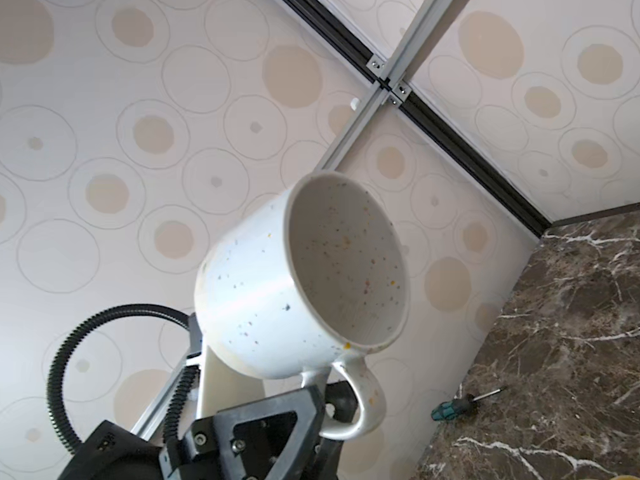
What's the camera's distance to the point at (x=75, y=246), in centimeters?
73.5 centimeters
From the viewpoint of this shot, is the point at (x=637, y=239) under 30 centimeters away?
No
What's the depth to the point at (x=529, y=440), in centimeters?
50.8 centimeters
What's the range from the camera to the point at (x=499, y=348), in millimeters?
698 millimeters
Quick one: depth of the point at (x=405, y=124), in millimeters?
847 millimeters
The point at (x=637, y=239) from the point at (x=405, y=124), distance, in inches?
18.2 inches
